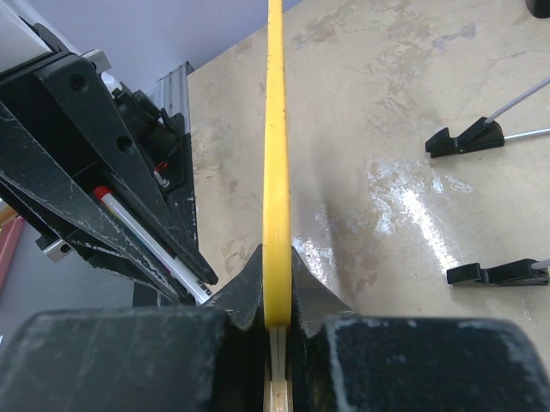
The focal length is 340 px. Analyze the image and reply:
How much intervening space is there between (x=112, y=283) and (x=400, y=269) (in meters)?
0.42

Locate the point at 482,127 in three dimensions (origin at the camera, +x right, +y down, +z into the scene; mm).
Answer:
(198, -83, 331)

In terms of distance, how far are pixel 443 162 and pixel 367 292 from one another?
16.6 cm

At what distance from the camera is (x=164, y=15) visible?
2.319 feet

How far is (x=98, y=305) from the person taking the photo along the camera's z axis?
0.50 metres

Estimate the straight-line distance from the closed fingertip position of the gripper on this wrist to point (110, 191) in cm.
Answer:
8.9

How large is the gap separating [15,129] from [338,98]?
433 mm

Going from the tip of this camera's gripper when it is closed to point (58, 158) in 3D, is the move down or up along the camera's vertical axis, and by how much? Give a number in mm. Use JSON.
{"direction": "up", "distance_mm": 42}

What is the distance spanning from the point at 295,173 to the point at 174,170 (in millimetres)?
237

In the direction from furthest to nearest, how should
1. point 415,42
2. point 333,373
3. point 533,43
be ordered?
1. point 415,42
2. point 533,43
3. point 333,373

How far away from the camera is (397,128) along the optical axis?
1.384 feet

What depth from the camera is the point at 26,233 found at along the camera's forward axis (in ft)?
2.38

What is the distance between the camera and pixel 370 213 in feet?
1.25

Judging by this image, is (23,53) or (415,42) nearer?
(23,53)

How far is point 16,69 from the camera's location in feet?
0.46

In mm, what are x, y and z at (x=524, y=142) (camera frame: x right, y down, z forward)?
(247, -70, 339)

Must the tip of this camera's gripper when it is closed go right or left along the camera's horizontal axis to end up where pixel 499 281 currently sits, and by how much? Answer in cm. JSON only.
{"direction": "right", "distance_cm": 17.6}

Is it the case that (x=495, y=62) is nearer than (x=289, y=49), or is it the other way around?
(x=495, y=62)

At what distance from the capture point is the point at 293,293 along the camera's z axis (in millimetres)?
94

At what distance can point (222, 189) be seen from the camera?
51.7cm

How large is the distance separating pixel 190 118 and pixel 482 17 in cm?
50.8

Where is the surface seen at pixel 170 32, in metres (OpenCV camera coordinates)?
(-0.245, -0.394, 0.736)

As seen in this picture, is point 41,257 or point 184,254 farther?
point 41,257

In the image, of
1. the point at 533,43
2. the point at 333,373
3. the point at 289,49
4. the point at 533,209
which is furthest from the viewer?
the point at 289,49

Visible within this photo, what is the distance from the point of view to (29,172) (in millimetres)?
140

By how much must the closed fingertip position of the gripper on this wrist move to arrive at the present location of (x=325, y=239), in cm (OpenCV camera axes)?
(5.1, 1.4, 24.1)

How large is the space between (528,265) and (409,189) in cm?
14.5
